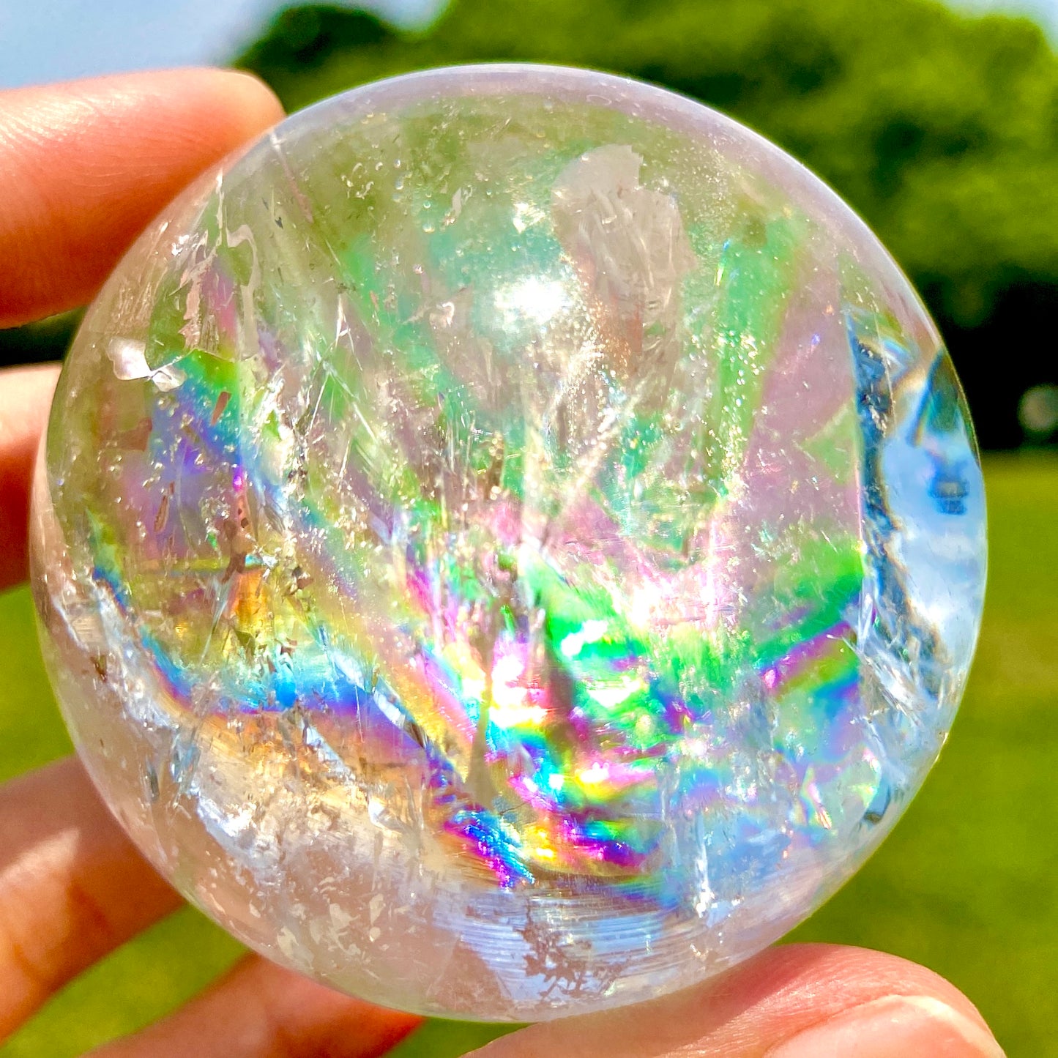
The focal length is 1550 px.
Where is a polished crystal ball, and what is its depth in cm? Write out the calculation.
Location: (508, 539)
Edge pixels: (330, 984), (686, 102)
Apparent span = sqrt((686 - 330)^2 + (984 - 102)^2) = 951 px
Real span ≈ 6.2 cm
Depth = focal length * real span / apparent span = 1550 * 6.2 / 951 = 10.1 cm
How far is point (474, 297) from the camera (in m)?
0.10
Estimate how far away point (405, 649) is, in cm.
9.7
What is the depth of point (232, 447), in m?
0.10
